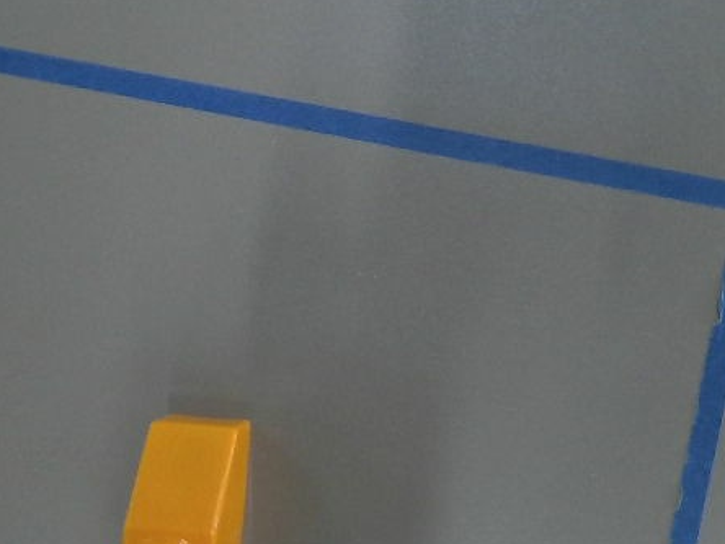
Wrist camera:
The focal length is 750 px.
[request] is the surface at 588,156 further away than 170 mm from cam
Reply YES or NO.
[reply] YES
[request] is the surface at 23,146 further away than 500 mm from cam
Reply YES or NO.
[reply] NO
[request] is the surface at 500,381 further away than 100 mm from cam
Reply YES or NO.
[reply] YES
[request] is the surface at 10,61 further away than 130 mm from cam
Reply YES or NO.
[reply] YES
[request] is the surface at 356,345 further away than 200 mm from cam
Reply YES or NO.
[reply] YES
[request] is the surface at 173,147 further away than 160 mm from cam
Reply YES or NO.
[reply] YES
